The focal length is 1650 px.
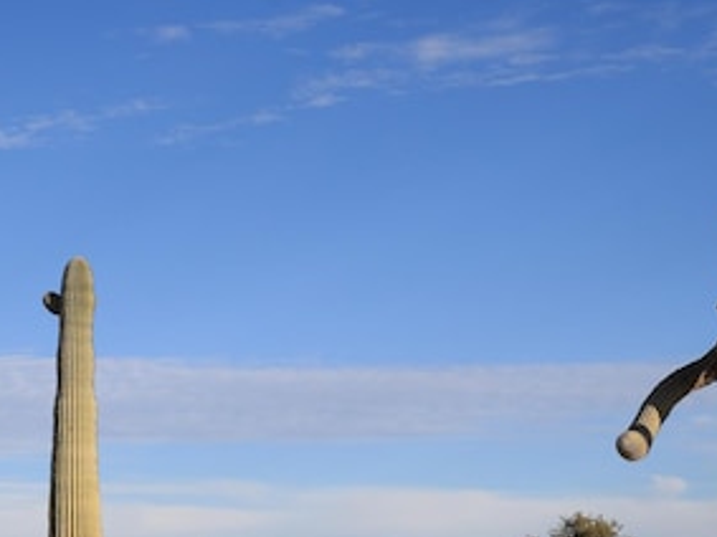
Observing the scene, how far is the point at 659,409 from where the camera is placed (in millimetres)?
14109

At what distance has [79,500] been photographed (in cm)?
1887

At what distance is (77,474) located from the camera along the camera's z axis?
18.9m

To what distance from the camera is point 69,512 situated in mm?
18796

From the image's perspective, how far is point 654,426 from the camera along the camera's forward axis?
13.7 m
